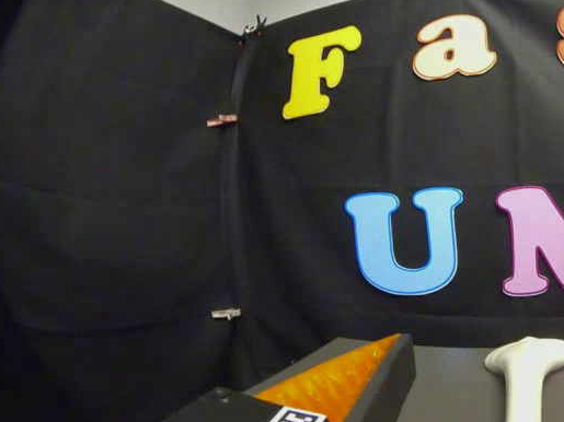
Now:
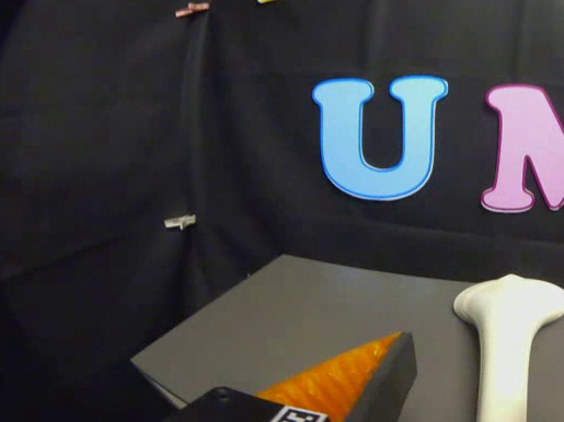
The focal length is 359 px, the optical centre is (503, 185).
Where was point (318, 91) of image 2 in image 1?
[350, 204]
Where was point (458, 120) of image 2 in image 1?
[475, 224]
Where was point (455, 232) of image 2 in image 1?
[481, 317]
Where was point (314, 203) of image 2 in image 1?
[354, 300]
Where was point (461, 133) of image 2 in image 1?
[479, 235]
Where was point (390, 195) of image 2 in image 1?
[422, 290]
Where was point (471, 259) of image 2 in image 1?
[498, 337]
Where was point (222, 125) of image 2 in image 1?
[262, 229]
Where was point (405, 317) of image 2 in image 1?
[447, 375]
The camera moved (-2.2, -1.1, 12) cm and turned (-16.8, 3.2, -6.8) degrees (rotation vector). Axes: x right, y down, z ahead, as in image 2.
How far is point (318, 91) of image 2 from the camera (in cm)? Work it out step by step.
Same point in image 1: (350, 204)
Lens distortion: too large to triangulate
Depth by eye ≈ 74.7 cm
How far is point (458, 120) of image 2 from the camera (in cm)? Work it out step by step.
Same point in image 1: (475, 224)
Lens distortion: too large to triangulate
Depth by eye ≈ 77.1 cm
